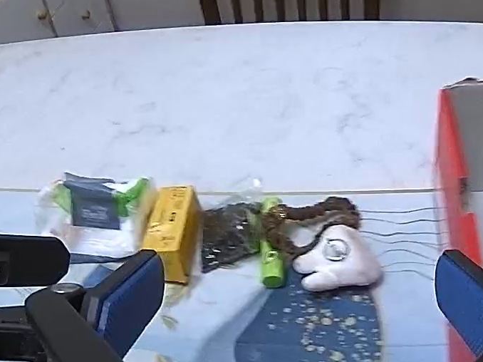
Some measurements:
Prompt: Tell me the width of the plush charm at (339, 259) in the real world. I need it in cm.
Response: Around 5.3 centimetres

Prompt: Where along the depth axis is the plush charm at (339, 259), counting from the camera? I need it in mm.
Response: Around 371 millimetres

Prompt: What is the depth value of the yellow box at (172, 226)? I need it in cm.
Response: Around 39.9 centimetres

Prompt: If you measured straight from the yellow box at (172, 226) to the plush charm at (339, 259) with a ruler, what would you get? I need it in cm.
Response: Around 13.0 centimetres

